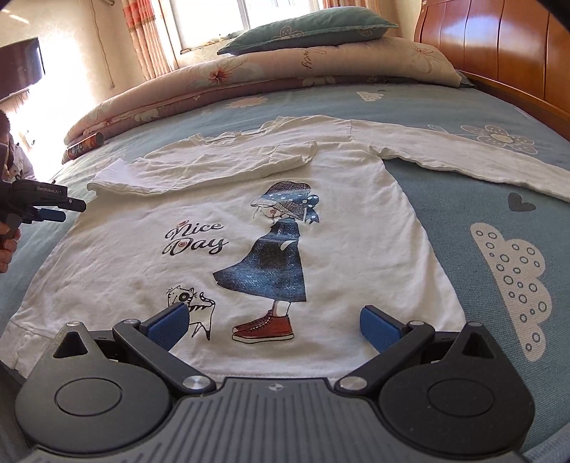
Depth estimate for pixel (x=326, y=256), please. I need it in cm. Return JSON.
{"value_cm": 19.9}
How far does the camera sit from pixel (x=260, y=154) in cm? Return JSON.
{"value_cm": 37.7}
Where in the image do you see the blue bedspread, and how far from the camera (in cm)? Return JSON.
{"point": [481, 199], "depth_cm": 21.1}
